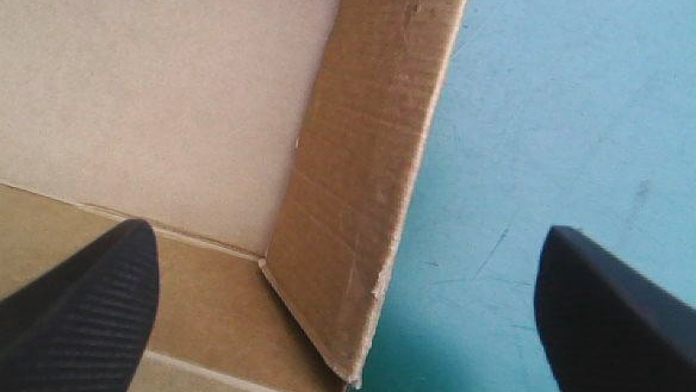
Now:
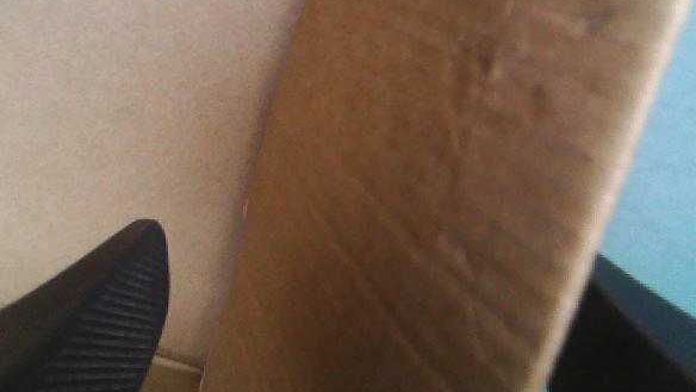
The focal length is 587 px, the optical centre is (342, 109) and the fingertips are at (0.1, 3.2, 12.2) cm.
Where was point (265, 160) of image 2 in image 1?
[310, 110]
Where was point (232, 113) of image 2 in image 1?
[289, 95]
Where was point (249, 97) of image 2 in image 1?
[299, 84]
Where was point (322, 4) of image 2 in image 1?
[345, 18]
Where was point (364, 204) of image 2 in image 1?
[369, 87]
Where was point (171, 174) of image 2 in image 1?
[250, 131]
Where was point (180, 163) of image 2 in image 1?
[256, 126]
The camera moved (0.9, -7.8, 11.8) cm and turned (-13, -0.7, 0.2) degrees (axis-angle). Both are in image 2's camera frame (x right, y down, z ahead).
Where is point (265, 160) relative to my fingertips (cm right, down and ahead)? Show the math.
Same point in image 1: (310, 110)
Lens distortion: small
Corrected for the turn = (310, 110) rotated by (13, 0.7, -0.2) degrees = (316, -25)
Parallax in y = -25 - 160 = -185 px
Pixels from centre = -25 - 109 = -134 px
Depth = (focal length * move down - pixels from centre * move ahead) / parallax = (587 * (-7.8) - (-134) * 11.8) / (-185) = (-4578.6 - (-1581.2)) / (-185) = -2997.4 / (-185) = 16.2 cm
Right of the camera = (x - centre x) * depth / focal length = (265 - 342) * 16.2 / 587 = -2.1 cm
Down from the camera = (y - centre y) * depth / focal length = (160 - 109) * 16.2 / 587 = 1.4 cm
From the fingertips = (right, down, depth) - fingertips = (-2.1, 1.4, 16.2) - (0.1, 3.2, 12.2) = (-2.2, -1.8, 4.0) cm
Would the fingertips close on that exact spot? no
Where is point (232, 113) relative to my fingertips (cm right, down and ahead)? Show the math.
Same point in image 1: (289, 95)
Lens distortion: small
Corrected for the turn = (289, 95) rotated by (13, 0.7, -0.2) degrees = (294, -41)
Parallax in y = -41 - 113 = -154 px
Pixels from centre = -41 - 109 = -150 px
Depth = (focal length * move down - pixels from centre * move ahead) / parallax = (587 * (-7.8) - (-150) * 11.8) / (-154) = (-4578.6 - (-1770)) / (-154) = -2808.6 / (-154) = 18.2 cm
Right of the camera = (x - centre x) * depth / focal length = (232 - 342) * 18.2 / 587 = -3.4 cm
Down from the camera = (y - centre y) * depth / focal length = (113 - 109) * 18.2 / 587 = 0.1 cm
From the fingertips = (right, down, depth) - fingertips = (-3.4, 0.1, 18.2) - (0.1, 3.2, 12.2) = (-3.5, -3.1, 6.0) cm
Would the fingertips close on that exact spot? no
